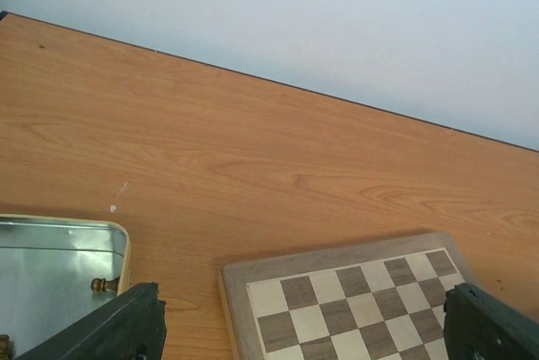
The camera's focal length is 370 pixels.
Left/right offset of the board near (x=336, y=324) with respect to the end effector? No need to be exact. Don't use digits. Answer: Right by three centimetres.
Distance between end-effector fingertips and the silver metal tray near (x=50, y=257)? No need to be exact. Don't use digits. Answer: Thirty-two centimetres.
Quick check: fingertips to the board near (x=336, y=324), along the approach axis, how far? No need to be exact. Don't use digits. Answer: Eighteen centimetres.
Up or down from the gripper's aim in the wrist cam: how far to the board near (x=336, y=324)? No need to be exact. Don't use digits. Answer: Down by twenty centimetres.
